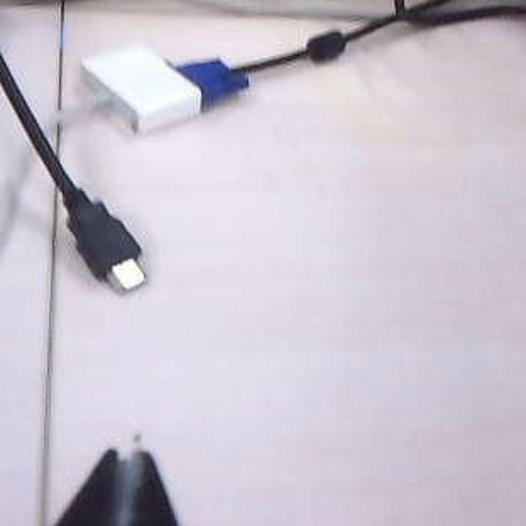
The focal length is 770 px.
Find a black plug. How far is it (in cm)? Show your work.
Pixel: (107, 244)
Edges: (73, 200), (136, 288)
Size in pixels = √((136 - 73)² + (288 - 200)²) = 108 px
Physical size ≈ 4.4 cm
Distance from the camera = focal length × physical size / size in pixels = 770 × 4.4 / 108 = 31.4 cm
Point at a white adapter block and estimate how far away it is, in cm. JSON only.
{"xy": [147, 88], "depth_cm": 39.1}
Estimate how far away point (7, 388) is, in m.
0.254
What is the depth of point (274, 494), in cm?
23.3
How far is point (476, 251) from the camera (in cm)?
33.6
